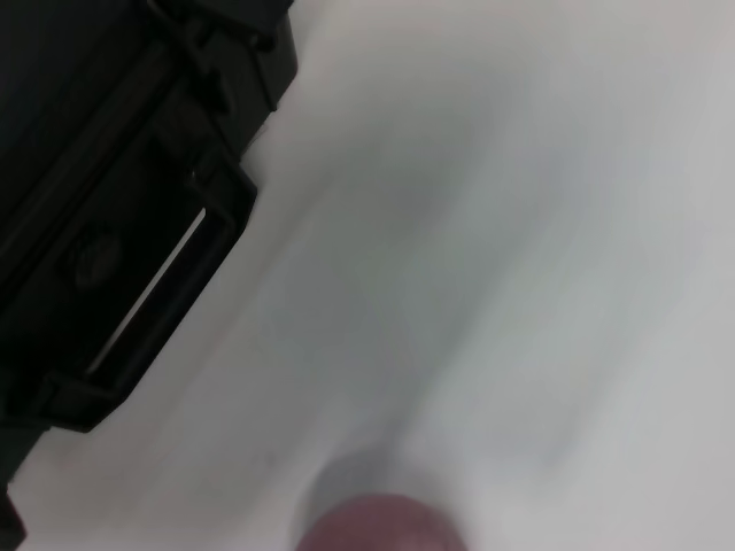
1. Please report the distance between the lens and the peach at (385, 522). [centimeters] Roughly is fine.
About 24 cm.
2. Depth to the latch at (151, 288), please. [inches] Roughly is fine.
It's 12 in away.
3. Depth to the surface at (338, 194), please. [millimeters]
It's roughly 302 mm from the lens.
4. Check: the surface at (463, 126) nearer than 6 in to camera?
No.
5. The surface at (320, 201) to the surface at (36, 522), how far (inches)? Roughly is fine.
I'd say 7 in.
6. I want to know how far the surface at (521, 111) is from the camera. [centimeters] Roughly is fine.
Depth: 31 cm.
